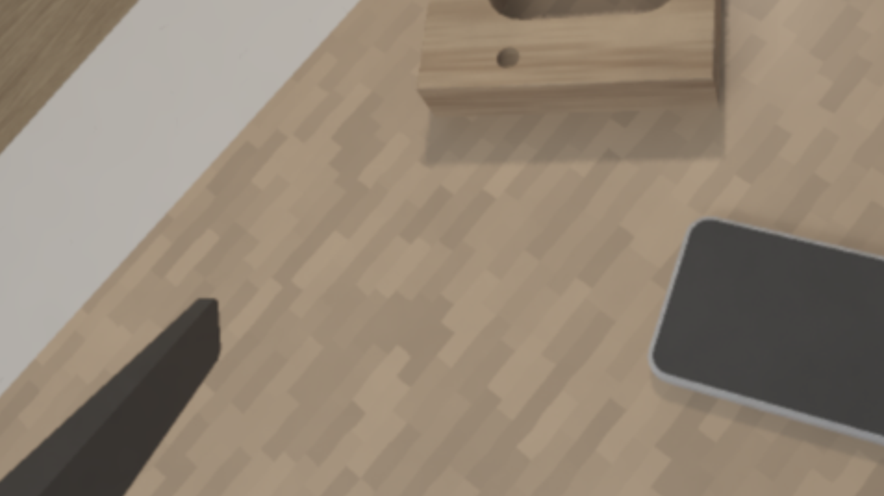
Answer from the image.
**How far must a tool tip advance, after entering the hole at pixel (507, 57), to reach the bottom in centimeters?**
Roughly 0.7cm

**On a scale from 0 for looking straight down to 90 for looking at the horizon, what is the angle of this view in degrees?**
Roughly 27 deg

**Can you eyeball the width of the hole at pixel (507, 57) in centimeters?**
Roughly 1.0cm

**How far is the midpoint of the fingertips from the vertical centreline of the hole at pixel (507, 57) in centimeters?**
Roughly 21.6cm

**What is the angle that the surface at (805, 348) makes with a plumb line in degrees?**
Roughly 90 deg

